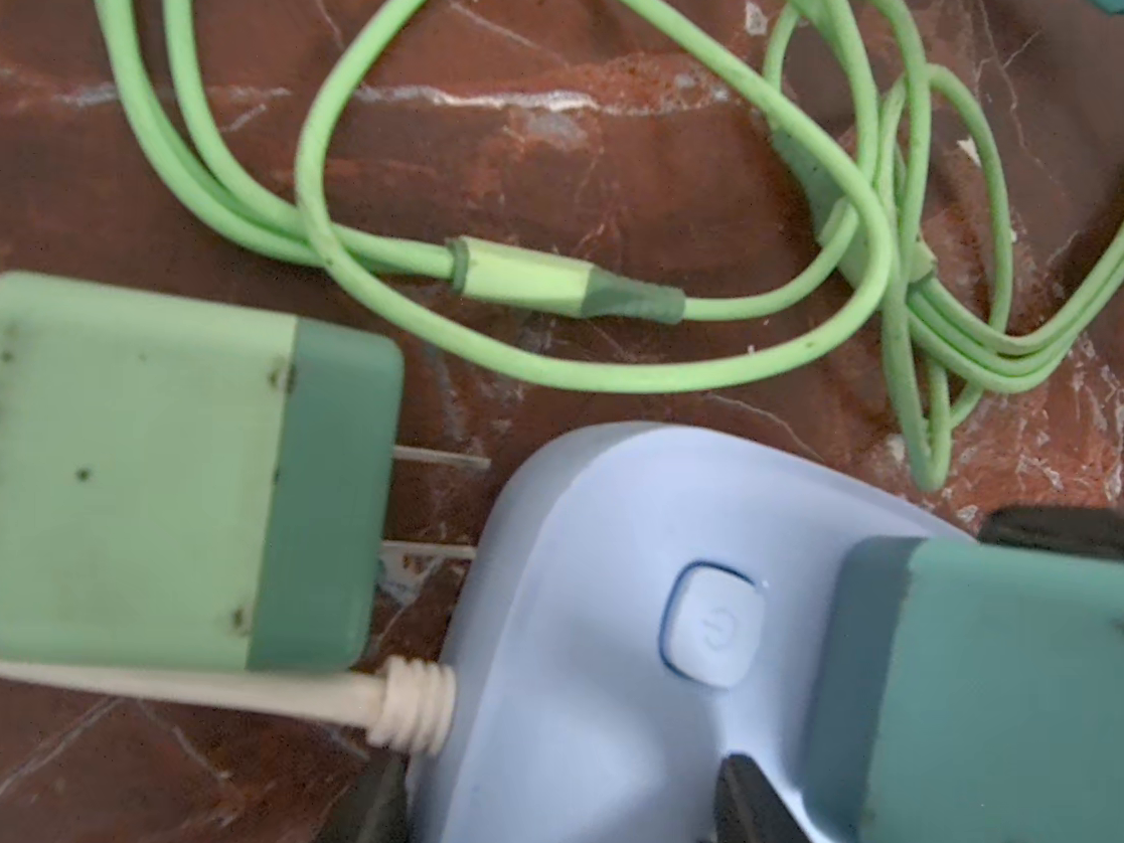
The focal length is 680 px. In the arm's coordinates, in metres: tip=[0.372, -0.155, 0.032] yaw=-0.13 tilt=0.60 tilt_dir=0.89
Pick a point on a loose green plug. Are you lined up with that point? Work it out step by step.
Loose green plug: at (144, 480)
Going straight down, the gripper lands at: (557, 801)
Gap right in the picture ≈ -0.050 m
Gap up in the picture ≈ 0.043 m
Picture right, in the arm's axes = (cos(yaw), sin(yaw)) = (cos(-0.13), sin(-0.13)) = (0.992, -0.130)
Picture up, in the arm's axes = (-sin(yaw), cos(yaw)) = (0.130, 0.992)
Move = gap right × picture right + gap up × picture up = -0.050 × (0.992, -0.130) + 0.043 × (0.130, 0.992) = (-0.044, 0.049) m
New position = tip + move = (0.372, -0.155) + (-0.044, 0.049) = (0.328, -0.106) m
Distance to move = √((-0.044)² + 0.049²) = 0.066 m
Lined up (within 0.02 m)? 0.066 ≥ 0.02, so no
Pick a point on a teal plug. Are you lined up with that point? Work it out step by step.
Teal plug: at (1064, 750)
Going straight down, the gripper lands at: (557, 801)
Gap right in the picture ≈ 0.038 m
Gap up in the picture ≈ 0.018 m
Picture right, in the arm's axes = (cos(yaw), sin(yaw)) = (cos(-0.13), sin(-0.13)) = (0.992, -0.130)
Picture up, in the arm's axes = (-sin(yaw), cos(yaw)) = (0.130, 0.992)
Move = gap right × picture right + gap up × picture up = 0.038 × (0.992, -0.130) + 0.018 × (0.130, 0.992) = (0.040, 0.013) m
New position = tip + move = (0.372, -0.155) + (0.040, 0.013) = (0.412, -0.142) m
Distance to move = √(0.040² + 0.013²) = 0.042 m
Lined up (within 0.02 m)? 0.042 ≥ 0.02, so no
